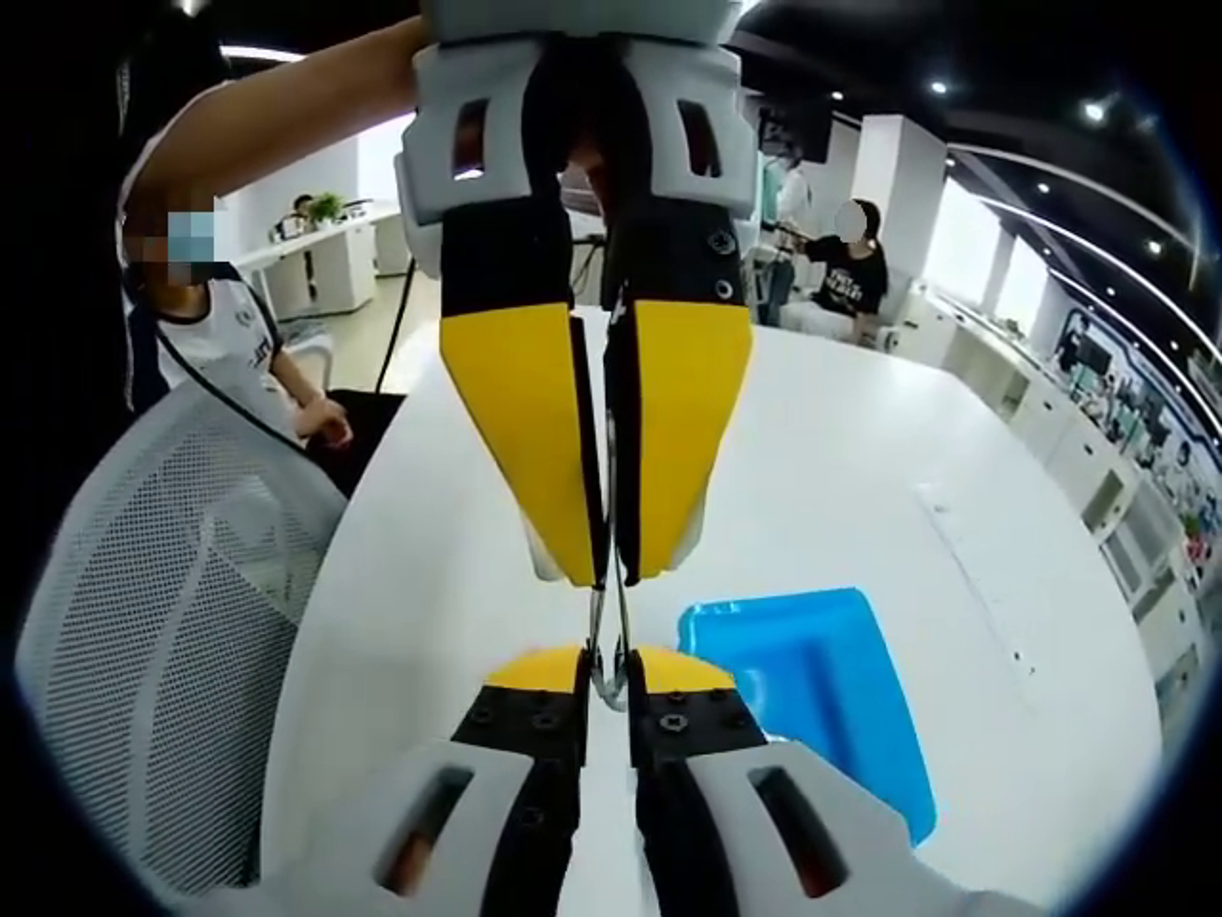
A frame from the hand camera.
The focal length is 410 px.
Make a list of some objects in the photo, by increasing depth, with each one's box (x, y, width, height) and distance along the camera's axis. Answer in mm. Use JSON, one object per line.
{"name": "blue plastic tray", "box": [680, 588, 256, 258], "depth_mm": 217}
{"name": "green potted plant", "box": [307, 193, 37, 32], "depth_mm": 2141}
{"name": "white desk", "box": [233, 206, 176, 113], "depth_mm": 2219}
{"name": "white cabinet", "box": [892, 294, 68, 73], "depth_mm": 2258}
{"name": "white cabinet", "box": [311, 225, 65, 88], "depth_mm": 2260}
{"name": "white cabinet", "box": [374, 214, 37, 63], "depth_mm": 2972}

